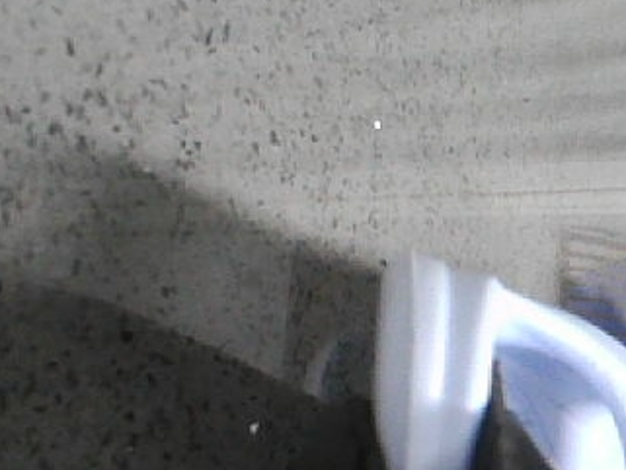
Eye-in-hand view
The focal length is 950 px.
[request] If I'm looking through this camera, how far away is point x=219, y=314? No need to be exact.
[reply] 19 cm
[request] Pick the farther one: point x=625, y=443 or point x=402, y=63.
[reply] point x=402, y=63
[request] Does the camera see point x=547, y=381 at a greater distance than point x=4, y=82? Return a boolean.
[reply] true
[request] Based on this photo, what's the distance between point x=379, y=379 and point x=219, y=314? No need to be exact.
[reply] 7 cm
